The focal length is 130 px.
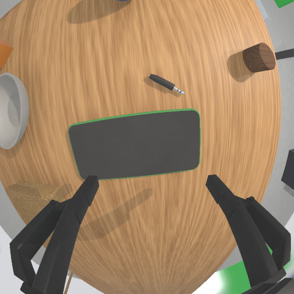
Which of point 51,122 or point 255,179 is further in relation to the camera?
point 255,179

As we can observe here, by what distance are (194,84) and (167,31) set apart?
75 mm

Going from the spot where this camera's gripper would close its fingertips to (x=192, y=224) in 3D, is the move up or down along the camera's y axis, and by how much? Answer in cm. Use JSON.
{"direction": "down", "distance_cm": 11.0}

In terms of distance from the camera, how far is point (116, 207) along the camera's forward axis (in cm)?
18.4

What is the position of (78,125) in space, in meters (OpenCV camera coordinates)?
(-0.079, -0.025, 0.137)

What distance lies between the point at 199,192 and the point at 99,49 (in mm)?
234

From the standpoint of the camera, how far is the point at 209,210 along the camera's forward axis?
198 millimetres

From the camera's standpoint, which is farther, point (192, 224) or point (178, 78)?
point (192, 224)

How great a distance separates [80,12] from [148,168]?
0.234 metres

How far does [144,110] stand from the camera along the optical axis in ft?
0.475

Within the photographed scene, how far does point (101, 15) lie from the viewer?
0.336 ft

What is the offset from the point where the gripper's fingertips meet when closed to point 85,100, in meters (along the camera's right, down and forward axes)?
(-0.078, -0.086, 0.022)

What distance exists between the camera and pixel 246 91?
14.0 centimetres

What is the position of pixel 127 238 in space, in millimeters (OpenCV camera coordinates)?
(-35, 175, 211)

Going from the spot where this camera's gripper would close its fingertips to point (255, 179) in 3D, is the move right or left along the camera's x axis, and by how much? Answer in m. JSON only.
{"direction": "right", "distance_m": 0.195}

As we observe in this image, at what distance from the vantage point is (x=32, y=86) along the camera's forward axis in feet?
0.404

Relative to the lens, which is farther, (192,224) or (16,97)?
(192,224)

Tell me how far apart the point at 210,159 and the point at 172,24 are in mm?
184

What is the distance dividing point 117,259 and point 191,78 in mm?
395

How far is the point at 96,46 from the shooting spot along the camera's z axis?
0.118 metres

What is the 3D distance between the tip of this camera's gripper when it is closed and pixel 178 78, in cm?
11.5

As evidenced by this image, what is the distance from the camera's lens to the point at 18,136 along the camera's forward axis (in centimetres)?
10.8

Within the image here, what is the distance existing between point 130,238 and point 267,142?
0.305 metres

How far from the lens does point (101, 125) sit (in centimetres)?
13.9

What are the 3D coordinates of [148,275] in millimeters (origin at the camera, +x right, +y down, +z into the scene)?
(13, 423, 291)
